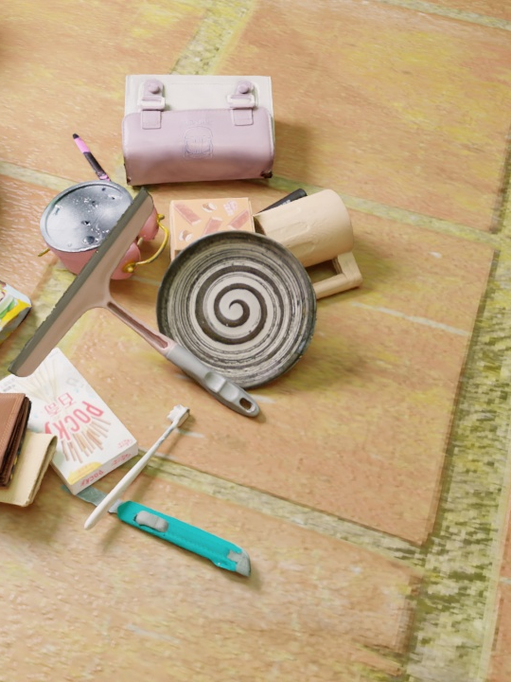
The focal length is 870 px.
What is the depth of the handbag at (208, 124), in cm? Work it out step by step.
Edge pixels: (121, 130), (274, 130)
Real size across the view ≈ 20.1 cm
Size in pixels = 274 − 121 = 153 px
Depth = focal length × real size ÷ size in pixels = 870 × 20.1 ÷ 153 = 114.3 cm
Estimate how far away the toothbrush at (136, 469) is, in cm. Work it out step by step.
Edge pixels: (186, 406), (83, 527)
Real size across the view ≈ 16.6 cm
Size in pixels = √((186 − 83)² + (527 − 406)²) = 159 px
Depth = focal length × real size ÷ size in pixels = 870 × 16.6 ÷ 159 = 90.8 cm
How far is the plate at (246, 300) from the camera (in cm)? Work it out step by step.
Edge pixels: (171, 261), (303, 355)
Real size across the view ≈ 18.1 cm
Size in pixels = √((303 − 171)² + (355 − 261)²) = 162 px
Depth = focal length × real size ÷ size in pixels = 870 × 18.1 ÷ 162 = 97.2 cm
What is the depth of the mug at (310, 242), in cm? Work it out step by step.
Edge pixels: (294, 199), (325, 297)
Real size across the view ≈ 12.4 cm
Size in pixels = √((325 − 294)² + (297 − 199)²) = 103 px
Depth = focal length × real size ÷ size in pixels = 870 × 12.4 ÷ 103 = 104.7 cm
